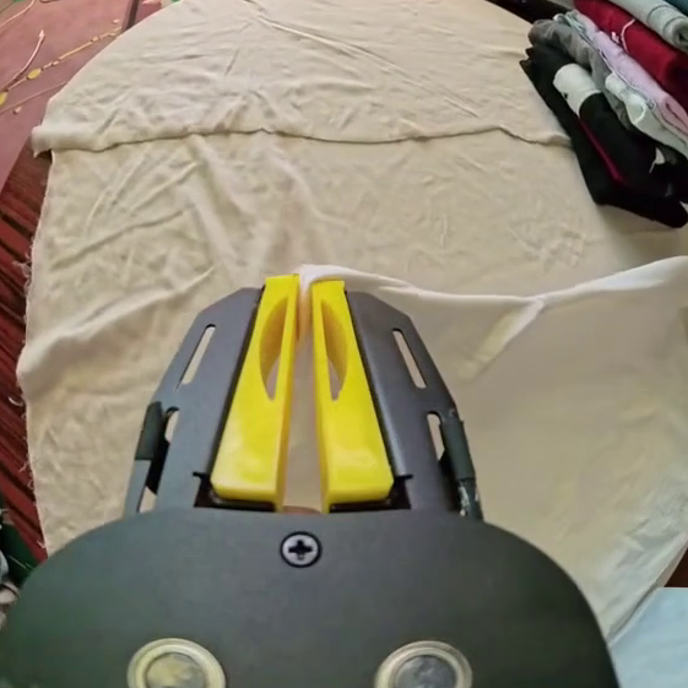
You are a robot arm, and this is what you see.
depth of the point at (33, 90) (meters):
0.31
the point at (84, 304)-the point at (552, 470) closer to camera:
point at (84, 304)
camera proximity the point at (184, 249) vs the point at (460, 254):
point at (184, 249)
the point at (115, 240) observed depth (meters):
0.25
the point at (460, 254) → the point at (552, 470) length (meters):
0.24
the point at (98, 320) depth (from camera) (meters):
0.24
